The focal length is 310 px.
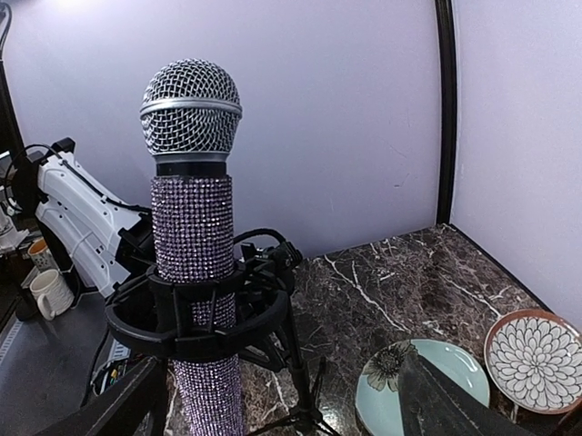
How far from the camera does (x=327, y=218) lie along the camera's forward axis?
0.750 meters

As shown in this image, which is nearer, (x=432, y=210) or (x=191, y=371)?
(x=191, y=371)

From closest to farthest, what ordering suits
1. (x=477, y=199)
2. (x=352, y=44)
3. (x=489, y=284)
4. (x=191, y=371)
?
(x=191, y=371) < (x=489, y=284) < (x=352, y=44) < (x=477, y=199)

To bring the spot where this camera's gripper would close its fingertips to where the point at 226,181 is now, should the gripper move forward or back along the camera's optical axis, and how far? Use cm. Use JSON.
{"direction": "forward", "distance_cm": 5.1}

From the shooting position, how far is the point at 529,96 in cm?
42.1

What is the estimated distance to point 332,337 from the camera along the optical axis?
0.506 metres

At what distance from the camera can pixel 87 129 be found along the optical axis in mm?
559

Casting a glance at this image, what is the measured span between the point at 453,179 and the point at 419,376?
0.786m

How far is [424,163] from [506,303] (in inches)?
15.90

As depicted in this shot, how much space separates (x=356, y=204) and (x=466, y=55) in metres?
0.453

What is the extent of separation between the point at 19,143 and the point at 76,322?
43.6 centimetres

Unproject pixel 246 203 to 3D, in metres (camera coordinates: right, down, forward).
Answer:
(-0.080, -0.033, 0.698)

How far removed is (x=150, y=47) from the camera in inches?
20.35

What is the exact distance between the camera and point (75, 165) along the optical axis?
399 mm

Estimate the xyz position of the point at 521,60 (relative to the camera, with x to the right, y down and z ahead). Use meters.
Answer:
(0.446, -0.295, 0.409)

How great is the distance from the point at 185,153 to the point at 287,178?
566 millimetres

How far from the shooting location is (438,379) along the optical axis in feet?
0.237

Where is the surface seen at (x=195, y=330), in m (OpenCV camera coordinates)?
(-0.038, 0.049, 0.127)

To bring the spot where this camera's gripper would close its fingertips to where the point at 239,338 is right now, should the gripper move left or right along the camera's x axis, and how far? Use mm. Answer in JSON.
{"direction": "left", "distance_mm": 19}

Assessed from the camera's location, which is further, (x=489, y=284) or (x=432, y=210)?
(x=432, y=210)

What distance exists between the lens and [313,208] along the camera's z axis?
2.403ft

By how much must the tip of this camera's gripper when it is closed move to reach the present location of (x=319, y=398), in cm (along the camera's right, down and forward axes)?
(5.4, 21.1, 30.9)

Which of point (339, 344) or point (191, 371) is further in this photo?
point (339, 344)

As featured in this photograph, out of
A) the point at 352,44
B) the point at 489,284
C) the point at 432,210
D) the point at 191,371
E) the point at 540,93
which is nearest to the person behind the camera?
the point at 191,371

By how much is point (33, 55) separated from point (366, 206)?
0.864 meters

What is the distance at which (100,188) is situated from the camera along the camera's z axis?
15.96 inches

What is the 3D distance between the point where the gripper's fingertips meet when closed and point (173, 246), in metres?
0.076
